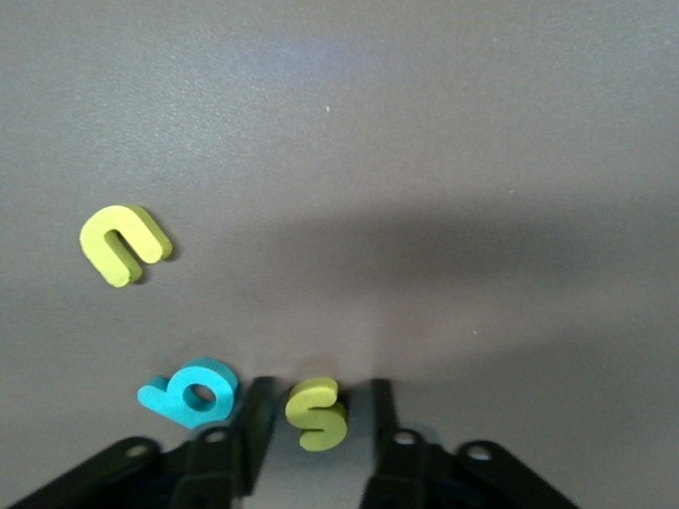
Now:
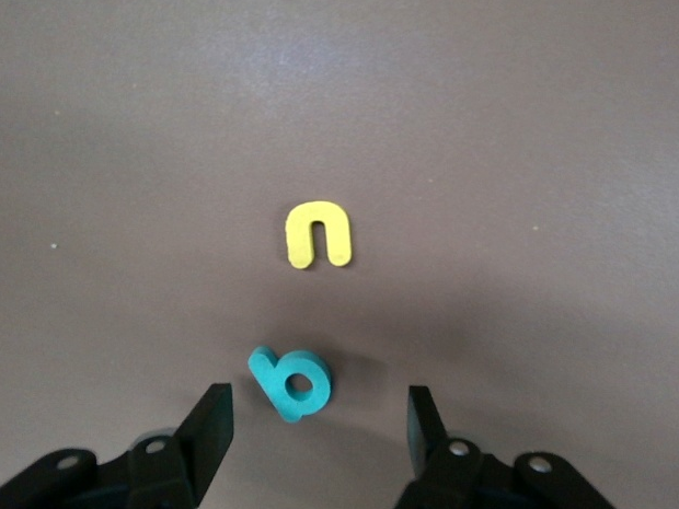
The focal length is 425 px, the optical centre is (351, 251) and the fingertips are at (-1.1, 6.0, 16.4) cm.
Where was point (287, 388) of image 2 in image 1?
[191, 405]
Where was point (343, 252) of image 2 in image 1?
[152, 247]
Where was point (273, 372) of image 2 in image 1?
[167, 397]
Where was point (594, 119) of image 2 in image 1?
out of view
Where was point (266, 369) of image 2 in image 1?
[159, 397]
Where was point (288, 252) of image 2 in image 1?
[103, 276]
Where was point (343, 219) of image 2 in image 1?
[131, 215]
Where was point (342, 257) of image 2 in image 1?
[154, 253]
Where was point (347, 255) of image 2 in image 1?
[161, 247]
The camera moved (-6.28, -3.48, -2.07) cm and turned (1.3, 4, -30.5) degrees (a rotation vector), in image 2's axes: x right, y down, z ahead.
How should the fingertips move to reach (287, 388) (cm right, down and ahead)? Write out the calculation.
In image 1: (191, 405)
Lens distortion: small
With the camera's turn undone = (191, 405) rotated by (-1.3, -4, 30.5) degrees = (95, 306)
Shift in x = 95 − 287 = -192 px
Pixels from centre = 95 − 351 = -256 px
Depth = (focal length × move right − pixels from centre × move ahead) / shift = (425 × (-6.28) − (-256) × (-2.07)) / (-192) = (-2669 − 529.92) / (-192) = -3198.92 / (-192) = 16.7 cm
Right of the camera = (x − centre x) × depth / focal length = (287 − 351) × 16.7 / 425 = -2.5 cm
Down from the camera = (y − centre y) × depth / focal length = (388 − 251) × 16.7 / 425 = 5.4 cm
From the fingertips = (right, down, depth) − fingertips = (-2.5, 5.4, 16.7) − (-1.1, 6.0, 16.4) = (-1.4, -0.6, 0.3) cm
Is that point where the fingertips would close? yes
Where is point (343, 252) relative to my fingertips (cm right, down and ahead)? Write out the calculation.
In image 1: (152, 247)
Lens distortion: small
With the camera's turn undone = (152, 247) rotated by (-1.3, -4, 30.5) degrees = (145, 145)
Shift in x = 145 − 343 = -198 px
Pixels from centre = 145 − 351 = -206 px
Depth = (focal length × move right − pixels from centre × move ahead) / shift = (425 × (-6.28) − (-206) × (-2.07)) / (-198) = (-2669 − 426.42) / (-198) = -3095.42 / (-198) = 15.6 cm
Right of the camera = (x − centre x) × depth / focal length = (343 − 351) × 15.6 / 425 = -0.3 cm
Down from the camera = (y − centre y) × depth / focal length = (252 − 251) × 15.6 / 425 = 0.0 cm
From the fingertips = (right, down, depth) − fingertips = (-0.3, 0.0, 15.6) − (-1.1, 6.0, 16.4) = (0.8, -6.0, -0.8) cm
Is that point where the fingertips would close? no
